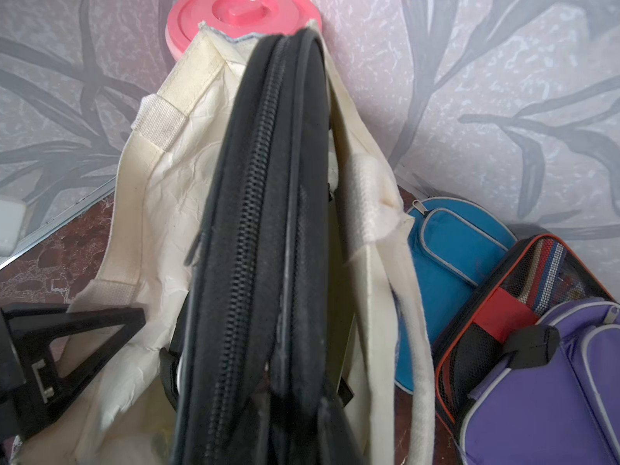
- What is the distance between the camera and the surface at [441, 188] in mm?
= 475
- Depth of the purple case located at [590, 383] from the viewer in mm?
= 306
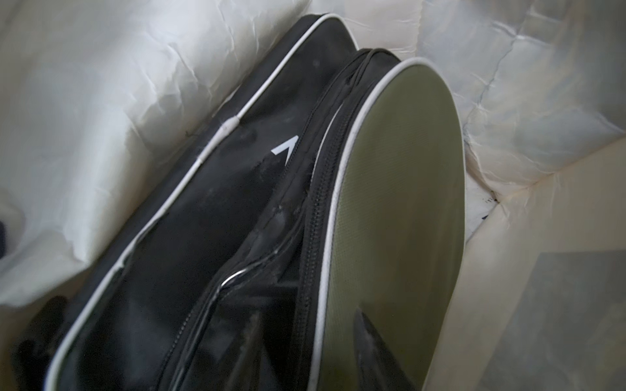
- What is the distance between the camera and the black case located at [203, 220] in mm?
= 102
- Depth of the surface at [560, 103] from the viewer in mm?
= 135
